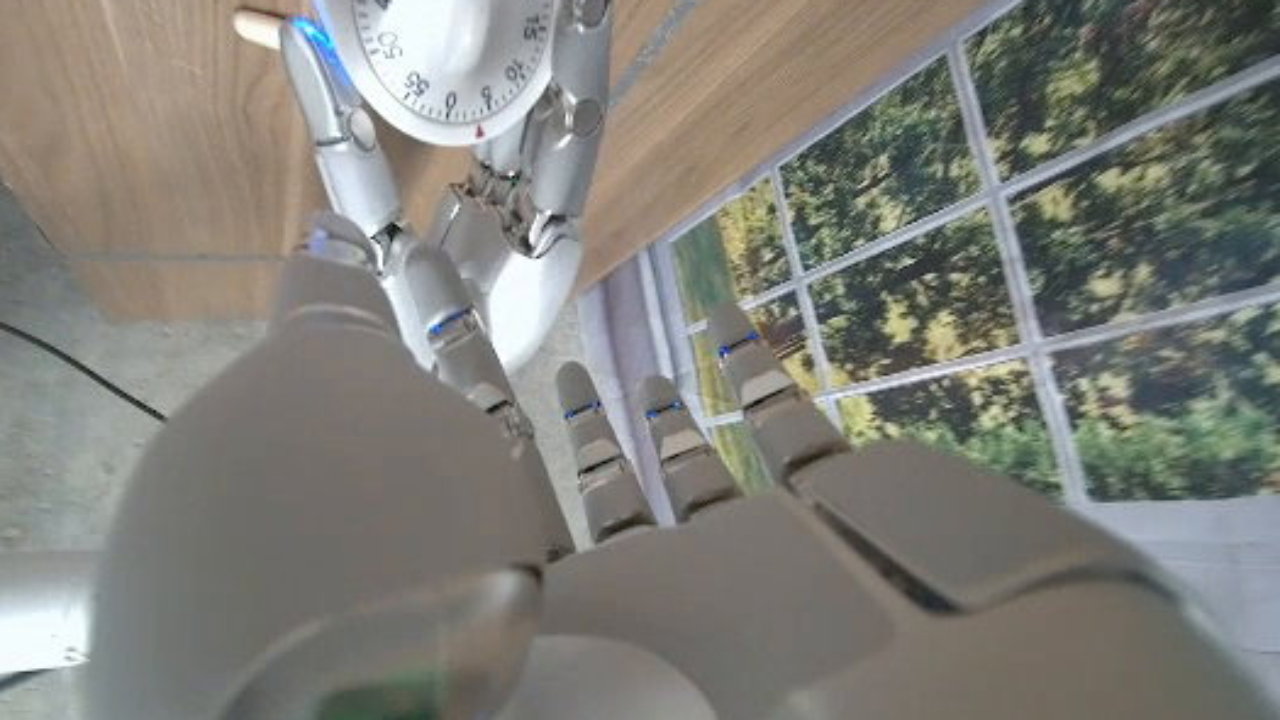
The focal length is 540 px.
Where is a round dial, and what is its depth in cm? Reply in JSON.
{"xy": [449, 6], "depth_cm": 16.6}
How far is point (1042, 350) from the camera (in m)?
0.468
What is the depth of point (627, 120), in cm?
53.4
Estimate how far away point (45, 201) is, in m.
0.491
